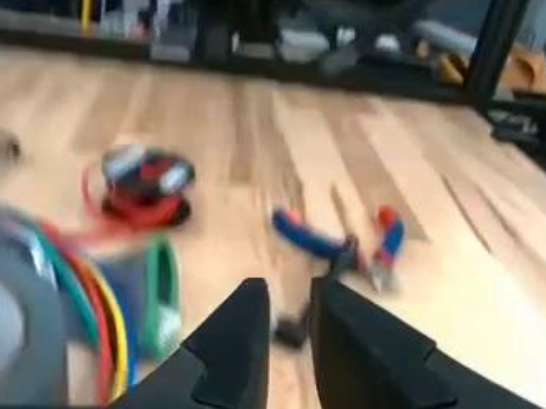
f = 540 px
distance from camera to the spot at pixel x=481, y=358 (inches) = 12.8
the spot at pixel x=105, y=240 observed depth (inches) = 14.1
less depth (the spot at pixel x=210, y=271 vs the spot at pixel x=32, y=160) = spot at pixel x=210, y=271
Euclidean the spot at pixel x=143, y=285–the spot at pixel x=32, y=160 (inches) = 8.0
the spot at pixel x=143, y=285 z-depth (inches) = 11.7
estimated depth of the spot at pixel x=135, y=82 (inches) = 25.4
